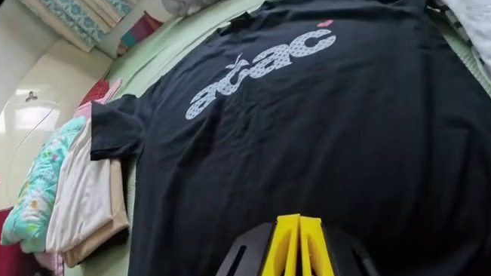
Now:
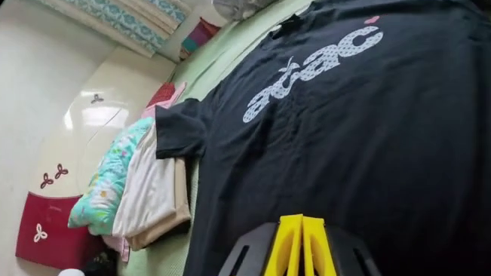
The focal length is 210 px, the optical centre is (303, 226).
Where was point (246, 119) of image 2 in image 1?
[189, 116]
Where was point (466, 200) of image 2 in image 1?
[419, 190]
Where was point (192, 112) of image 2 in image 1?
[130, 109]
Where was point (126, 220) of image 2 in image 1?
[59, 233]
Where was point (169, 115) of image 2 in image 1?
[105, 111]
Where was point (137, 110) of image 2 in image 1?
[69, 110]
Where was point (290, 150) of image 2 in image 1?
[240, 147]
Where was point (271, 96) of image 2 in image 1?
[217, 93]
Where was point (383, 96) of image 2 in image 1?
[336, 95]
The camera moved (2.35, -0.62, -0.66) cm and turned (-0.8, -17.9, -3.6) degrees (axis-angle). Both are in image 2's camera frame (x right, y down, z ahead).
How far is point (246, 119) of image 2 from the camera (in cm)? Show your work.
Same point in image 1: (189, 116)
Lens distortion: too large to triangulate
Estimated depth ≈ 36.5 cm
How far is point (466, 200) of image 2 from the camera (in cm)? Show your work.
Same point in image 1: (419, 190)
Lens distortion: too large to triangulate
Estimated depth ≈ 13.6 cm
